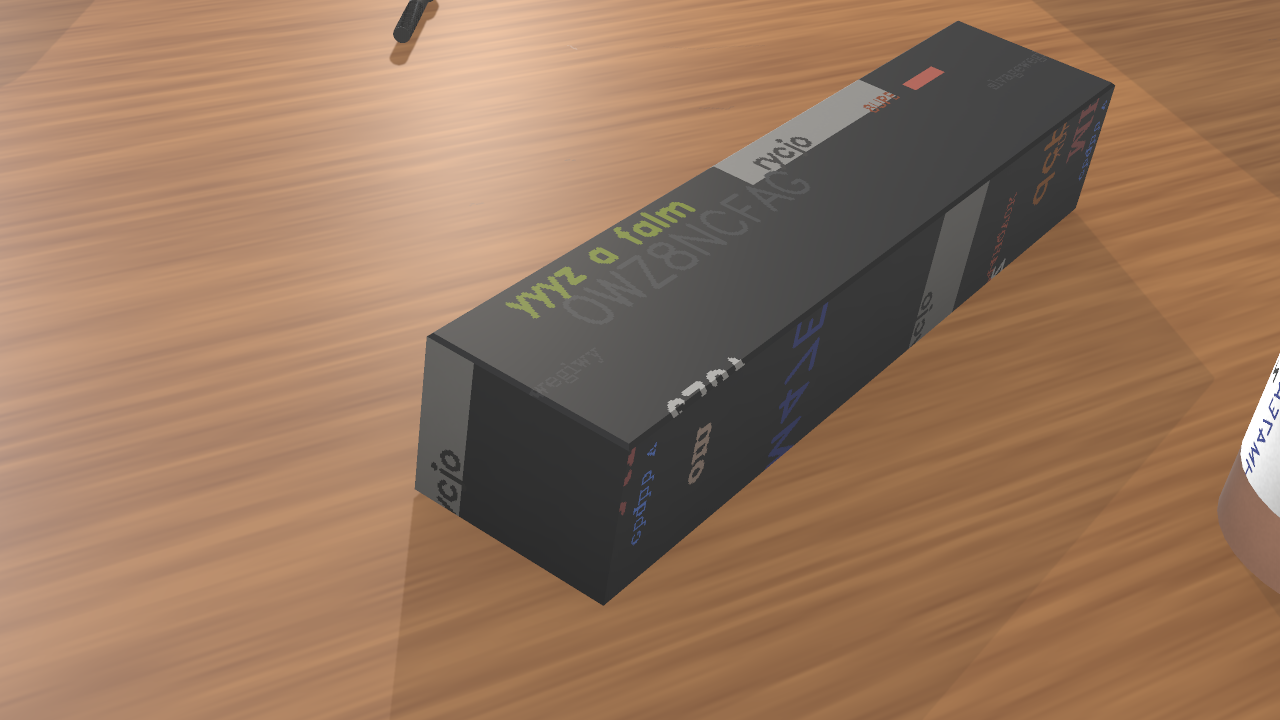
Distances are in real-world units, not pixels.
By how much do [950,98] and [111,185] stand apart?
197 millimetres

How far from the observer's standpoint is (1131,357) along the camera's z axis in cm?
40.9

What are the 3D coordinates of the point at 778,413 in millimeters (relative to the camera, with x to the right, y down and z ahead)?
(27, 10, 348)

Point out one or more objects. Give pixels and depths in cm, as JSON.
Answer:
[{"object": "box", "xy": [746, 305], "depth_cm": 33.7}]

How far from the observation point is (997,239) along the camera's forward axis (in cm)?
41.7

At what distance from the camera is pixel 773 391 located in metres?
0.340

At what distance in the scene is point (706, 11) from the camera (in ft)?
1.747

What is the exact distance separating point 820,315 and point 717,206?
3.7cm

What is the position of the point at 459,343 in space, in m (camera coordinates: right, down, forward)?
(-0.032, -0.003, 0.315)

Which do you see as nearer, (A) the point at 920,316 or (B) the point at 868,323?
(B) the point at 868,323

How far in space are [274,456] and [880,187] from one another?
14.0cm

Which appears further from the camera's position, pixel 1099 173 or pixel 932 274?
pixel 1099 173

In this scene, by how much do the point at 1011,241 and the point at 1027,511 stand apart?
0.301ft

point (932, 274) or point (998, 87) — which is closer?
point (932, 274)

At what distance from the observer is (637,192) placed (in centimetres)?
44.0

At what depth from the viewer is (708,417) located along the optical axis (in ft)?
1.048

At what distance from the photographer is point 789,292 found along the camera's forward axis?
34.3 centimetres

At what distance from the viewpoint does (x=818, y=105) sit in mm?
409
